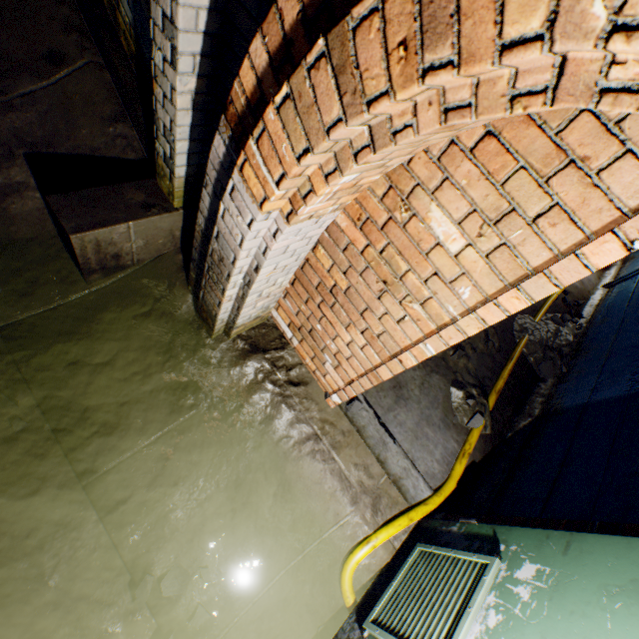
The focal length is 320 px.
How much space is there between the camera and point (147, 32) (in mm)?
2012

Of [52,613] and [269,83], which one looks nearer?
[269,83]

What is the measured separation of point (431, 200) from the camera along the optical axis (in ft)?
4.29

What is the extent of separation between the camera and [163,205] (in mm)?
2287

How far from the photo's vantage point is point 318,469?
2.34 metres

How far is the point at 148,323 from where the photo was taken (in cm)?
252

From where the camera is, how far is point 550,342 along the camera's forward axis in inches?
167

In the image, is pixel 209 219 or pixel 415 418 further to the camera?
pixel 415 418

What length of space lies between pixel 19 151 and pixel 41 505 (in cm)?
242

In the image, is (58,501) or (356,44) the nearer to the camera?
(356,44)

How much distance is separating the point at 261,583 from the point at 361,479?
940 mm

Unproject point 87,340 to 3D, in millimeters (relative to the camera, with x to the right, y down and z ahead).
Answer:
(-1730, 160, 2381)

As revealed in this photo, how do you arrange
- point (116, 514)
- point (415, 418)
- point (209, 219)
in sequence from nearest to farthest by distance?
point (209, 219), point (116, 514), point (415, 418)

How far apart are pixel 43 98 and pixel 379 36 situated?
2830 millimetres

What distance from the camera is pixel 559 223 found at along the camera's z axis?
1037mm

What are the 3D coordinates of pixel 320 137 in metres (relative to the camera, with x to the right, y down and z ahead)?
(0.00, -0.54, 0.96)

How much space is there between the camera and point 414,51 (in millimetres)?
686

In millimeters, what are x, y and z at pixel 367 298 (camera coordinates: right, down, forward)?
(273, -121, 1801)

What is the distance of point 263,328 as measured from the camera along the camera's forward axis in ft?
8.65

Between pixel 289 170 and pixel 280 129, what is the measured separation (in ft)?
0.41

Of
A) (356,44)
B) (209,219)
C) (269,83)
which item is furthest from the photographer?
(209,219)

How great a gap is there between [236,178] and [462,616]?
222 centimetres

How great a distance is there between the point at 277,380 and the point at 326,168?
174cm
